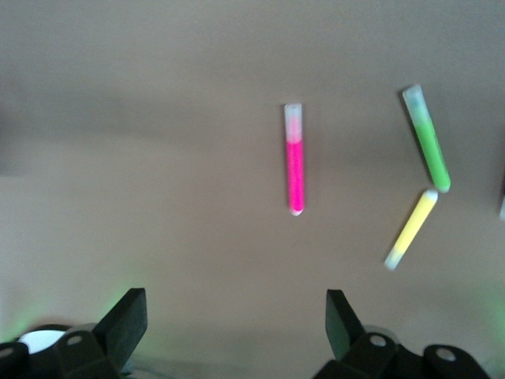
In the wrist camera image, the vertical offset of the pink marker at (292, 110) from the gripper's pointing line is 5in up.
The along-axis distance from the fingertips to the pink marker works out to 5in.
For alignment with the pink marker, the direction of travel is right.
